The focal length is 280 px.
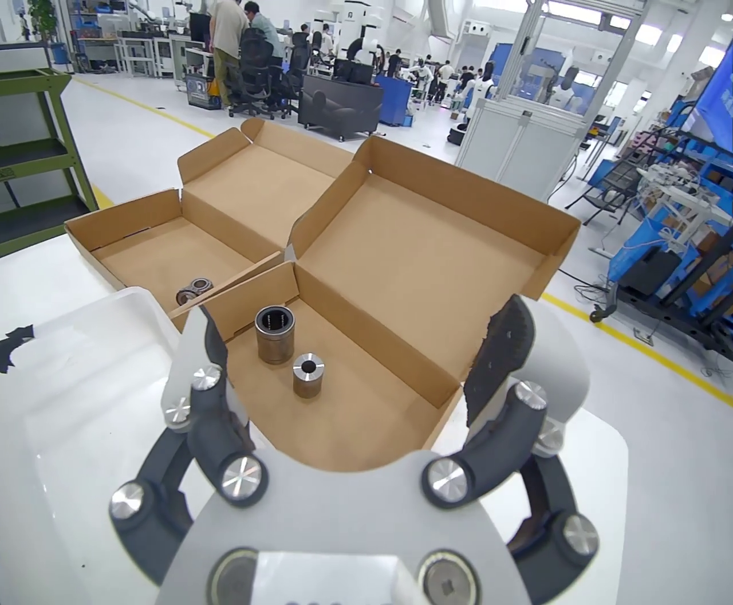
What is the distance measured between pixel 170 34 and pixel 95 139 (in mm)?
2526

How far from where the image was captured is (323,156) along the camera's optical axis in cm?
57.8

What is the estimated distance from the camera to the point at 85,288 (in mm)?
422

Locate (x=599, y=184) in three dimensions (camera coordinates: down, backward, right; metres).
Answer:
(-1.151, -2.802, 2.621)

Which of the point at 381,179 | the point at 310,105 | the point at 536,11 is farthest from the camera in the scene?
the point at 310,105

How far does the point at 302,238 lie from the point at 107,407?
0.328 m

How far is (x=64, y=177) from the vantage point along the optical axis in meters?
1.237

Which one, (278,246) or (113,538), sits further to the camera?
(278,246)

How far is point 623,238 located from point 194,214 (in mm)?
3652

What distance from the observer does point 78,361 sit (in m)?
0.308

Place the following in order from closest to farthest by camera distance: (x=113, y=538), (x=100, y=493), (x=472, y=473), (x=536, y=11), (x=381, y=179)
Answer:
(x=472, y=473), (x=113, y=538), (x=100, y=493), (x=381, y=179), (x=536, y=11)

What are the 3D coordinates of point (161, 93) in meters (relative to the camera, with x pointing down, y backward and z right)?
(-2.736, -3.569, -2.740)

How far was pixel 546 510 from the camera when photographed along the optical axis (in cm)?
6.5

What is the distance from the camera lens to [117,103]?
2.969 meters

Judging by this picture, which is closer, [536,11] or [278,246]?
[278,246]

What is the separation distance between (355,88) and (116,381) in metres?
3.411

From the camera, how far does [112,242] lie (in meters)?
0.498

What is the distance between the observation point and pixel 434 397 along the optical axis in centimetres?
35.9

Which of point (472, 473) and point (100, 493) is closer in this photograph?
point (472, 473)

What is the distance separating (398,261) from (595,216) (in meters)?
3.563

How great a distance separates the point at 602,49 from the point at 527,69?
0.551 metres

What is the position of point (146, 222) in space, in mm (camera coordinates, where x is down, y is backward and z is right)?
(-137, -536, -430)

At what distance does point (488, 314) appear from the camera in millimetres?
343
